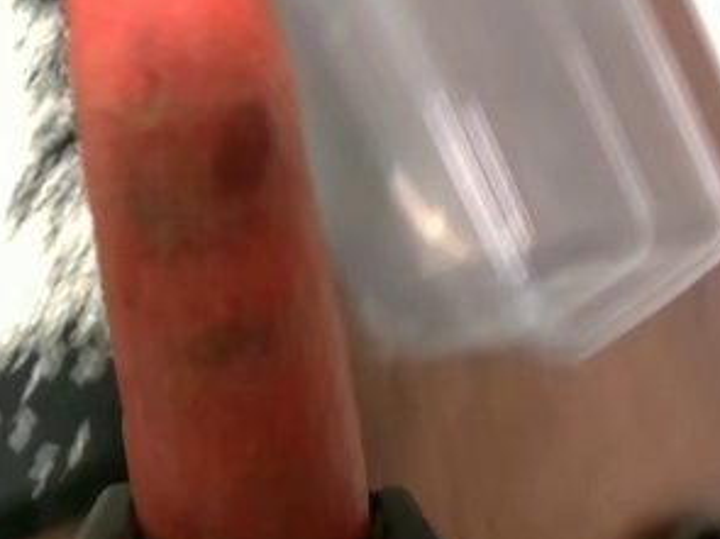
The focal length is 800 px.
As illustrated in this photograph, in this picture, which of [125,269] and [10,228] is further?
[10,228]

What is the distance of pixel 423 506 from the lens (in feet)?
1.10

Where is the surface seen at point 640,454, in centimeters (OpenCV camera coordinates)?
(13.9, 9.3, 41.6)

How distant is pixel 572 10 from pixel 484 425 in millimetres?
183

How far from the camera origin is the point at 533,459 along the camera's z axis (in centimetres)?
37.4

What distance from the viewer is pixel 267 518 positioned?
0.07m

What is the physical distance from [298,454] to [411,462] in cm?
26.9

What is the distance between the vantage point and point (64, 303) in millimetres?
267

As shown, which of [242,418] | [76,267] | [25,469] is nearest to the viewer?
[242,418]

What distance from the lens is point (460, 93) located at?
399 millimetres

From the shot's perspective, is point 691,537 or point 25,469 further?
point 691,537

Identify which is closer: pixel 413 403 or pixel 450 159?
pixel 413 403

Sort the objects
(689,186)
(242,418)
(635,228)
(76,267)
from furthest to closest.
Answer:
(635,228), (689,186), (76,267), (242,418)

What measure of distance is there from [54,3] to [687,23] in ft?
1.35

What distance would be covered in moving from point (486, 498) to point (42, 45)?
262mm

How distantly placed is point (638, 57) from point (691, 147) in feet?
0.14

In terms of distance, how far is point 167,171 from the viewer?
0.235 ft

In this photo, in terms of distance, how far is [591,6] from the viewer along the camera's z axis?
337mm

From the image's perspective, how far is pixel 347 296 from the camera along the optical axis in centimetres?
33.6

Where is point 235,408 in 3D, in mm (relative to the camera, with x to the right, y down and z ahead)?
(-12, 13, 74)

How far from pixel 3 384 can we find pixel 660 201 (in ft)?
0.88

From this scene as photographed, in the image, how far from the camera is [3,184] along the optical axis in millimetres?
264

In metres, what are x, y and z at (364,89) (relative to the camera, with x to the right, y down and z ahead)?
(0.001, -0.083, 0.365)
